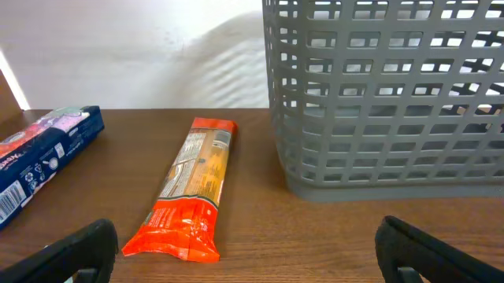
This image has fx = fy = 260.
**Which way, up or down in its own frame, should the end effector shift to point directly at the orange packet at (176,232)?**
down

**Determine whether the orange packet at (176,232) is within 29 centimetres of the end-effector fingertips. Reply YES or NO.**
YES

